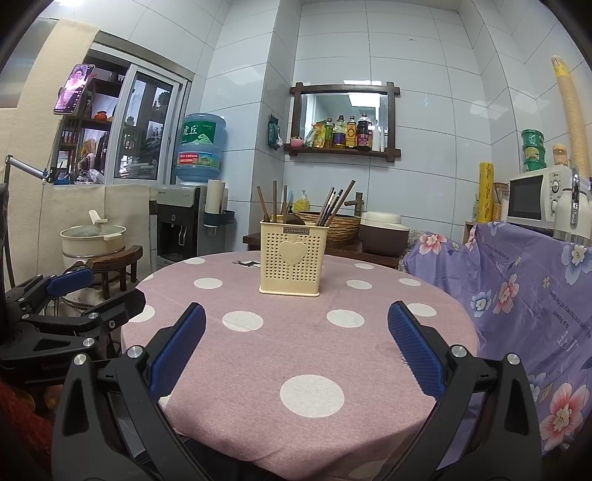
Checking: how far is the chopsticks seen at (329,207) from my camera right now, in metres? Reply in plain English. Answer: The picture puts the chopsticks seen at (329,207) at a depth of 0.530 m.
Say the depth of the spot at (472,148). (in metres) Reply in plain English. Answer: From the viewpoint of this photo, the spot at (472,148) is 1.078 m away.
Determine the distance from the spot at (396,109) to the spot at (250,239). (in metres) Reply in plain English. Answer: Between the spot at (396,109) and the spot at (250,239), the distance is 1.246 m.
